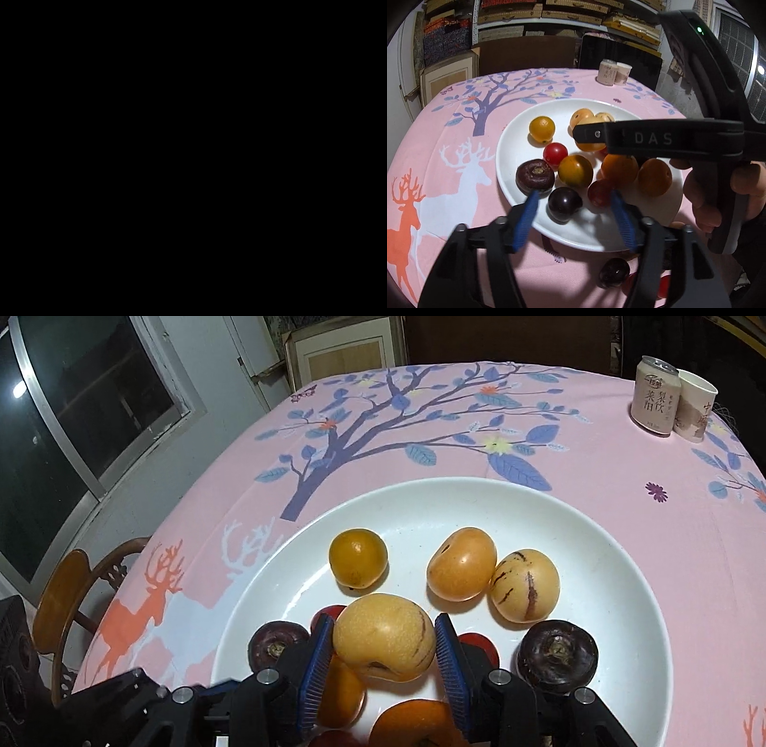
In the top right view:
Tell me the width of the dark plum at (565, 203) in the real world.
Answer:
0.032 m
What distance is the dark plum at (565, 203) from the camera at?
Answer:
0.124 m
